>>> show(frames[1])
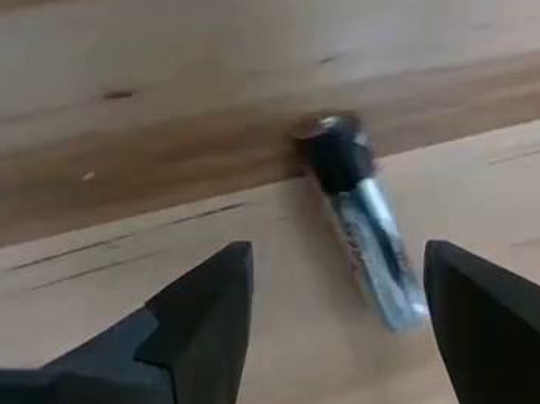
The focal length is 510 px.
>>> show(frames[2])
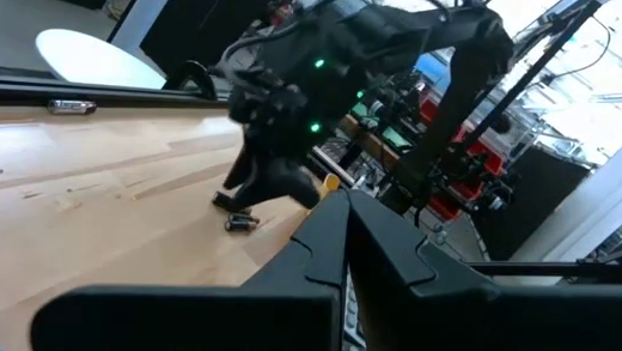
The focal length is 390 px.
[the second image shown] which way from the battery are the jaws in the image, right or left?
right
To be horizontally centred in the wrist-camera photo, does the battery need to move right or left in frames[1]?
left
